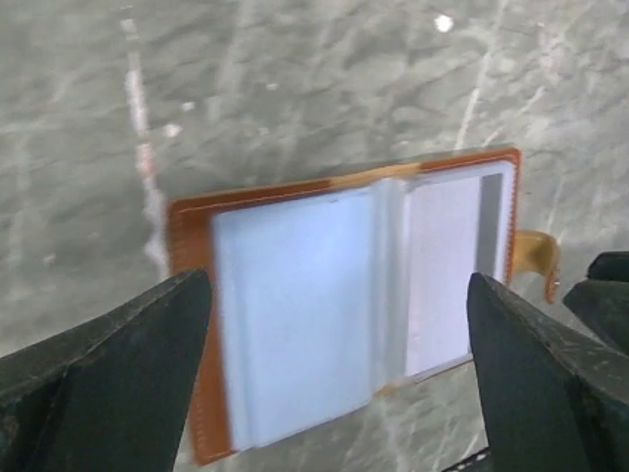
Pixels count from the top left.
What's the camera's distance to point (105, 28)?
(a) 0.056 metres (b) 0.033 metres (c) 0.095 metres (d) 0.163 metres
d
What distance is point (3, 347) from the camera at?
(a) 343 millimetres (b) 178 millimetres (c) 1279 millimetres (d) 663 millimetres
b
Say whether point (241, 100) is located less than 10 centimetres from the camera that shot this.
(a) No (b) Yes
a
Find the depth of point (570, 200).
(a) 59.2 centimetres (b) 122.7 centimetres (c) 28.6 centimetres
c
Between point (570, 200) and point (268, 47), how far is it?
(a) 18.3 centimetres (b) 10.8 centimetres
a
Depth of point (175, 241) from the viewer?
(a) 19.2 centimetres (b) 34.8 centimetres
a
